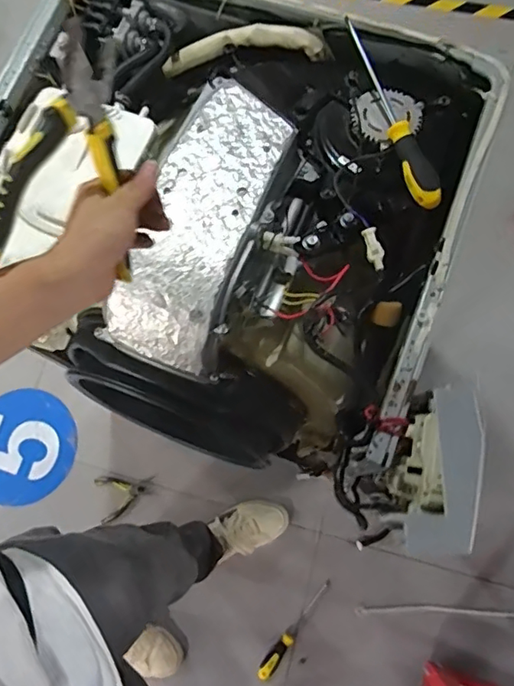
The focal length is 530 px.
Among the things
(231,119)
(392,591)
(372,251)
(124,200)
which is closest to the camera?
(124,200)

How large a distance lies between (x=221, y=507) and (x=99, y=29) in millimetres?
1011

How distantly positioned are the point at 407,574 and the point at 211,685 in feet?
1.666

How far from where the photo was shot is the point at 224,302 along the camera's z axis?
0.551m

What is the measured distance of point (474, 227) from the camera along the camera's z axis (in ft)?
4.339

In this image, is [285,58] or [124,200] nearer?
[124,200]

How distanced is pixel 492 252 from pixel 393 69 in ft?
2.638

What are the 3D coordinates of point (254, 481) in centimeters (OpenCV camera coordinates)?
(-0.6, 33.5, 127.3)

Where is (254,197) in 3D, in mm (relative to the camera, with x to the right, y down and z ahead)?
(-3, -155, 563)

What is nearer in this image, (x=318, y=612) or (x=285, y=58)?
(x=285, y=58)

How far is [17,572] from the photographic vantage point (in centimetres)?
44.7

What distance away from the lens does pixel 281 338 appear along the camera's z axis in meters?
0.617

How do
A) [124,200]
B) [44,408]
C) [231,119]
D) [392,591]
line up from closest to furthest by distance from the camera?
[124,200]
[231,119]
[392,591]
[44,408]

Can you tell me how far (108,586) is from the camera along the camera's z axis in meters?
0.516

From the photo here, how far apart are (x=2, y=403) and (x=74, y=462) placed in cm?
24.2

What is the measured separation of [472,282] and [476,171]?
33.38 inches

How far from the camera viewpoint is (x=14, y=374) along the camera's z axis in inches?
52.04

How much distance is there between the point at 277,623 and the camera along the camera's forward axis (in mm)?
1208

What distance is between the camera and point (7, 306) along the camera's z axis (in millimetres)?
373

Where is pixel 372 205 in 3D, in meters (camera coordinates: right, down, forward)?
(0.131, -0.155, 0.595)

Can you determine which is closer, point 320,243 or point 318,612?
point 320,243

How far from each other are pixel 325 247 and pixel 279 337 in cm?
11.6

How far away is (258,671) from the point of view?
1.177 meters
